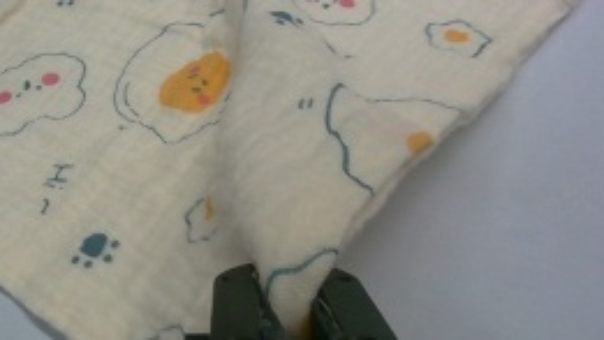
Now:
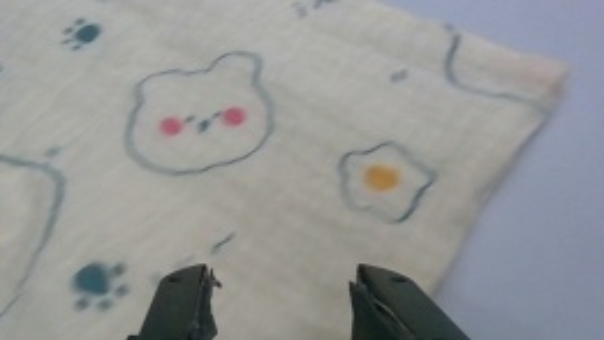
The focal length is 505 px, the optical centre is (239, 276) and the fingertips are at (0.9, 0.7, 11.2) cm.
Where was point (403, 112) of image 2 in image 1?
[468, 4]
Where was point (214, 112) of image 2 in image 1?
[331, 1]
